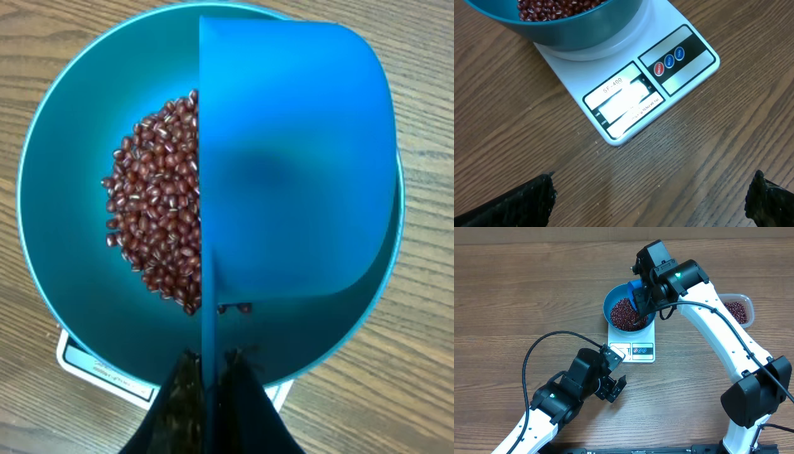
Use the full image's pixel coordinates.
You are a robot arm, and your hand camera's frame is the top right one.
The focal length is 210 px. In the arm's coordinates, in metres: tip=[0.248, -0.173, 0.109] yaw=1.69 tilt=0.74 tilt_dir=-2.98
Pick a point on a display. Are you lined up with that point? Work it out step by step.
Display: pixel (623, 103)
Going straight down, the gripper lands at: (657, 179)
Gap right in the image ≈ -0.034 m
Gap up in the image ≈ 0.075 m
Image right, in the arm's axes = (cos(yaw), sin(yaw)) = (cos(1.69), sin(1.69)) = (-0.119, 0.993)
Image up, in the arm's axes = (-sin(yaw), cos(yaw)) = (-0.993, -0.119)
Move = gap right × image right + gap up × image up = -0.034 × (-0.119, 0.993) + 0.075 × (-0.993, -0.119) = (-0.070, -0.043) m
Target = tip + move = (0.248, -0.173) + (-0.070, -0.043) = (0.178, -0.216) m
Distance to move = √((-0.070)² + (-0.043)²) = 0.082 m
Lined up (within 0.02 m)? 0.082 ≥ 0.02, so no
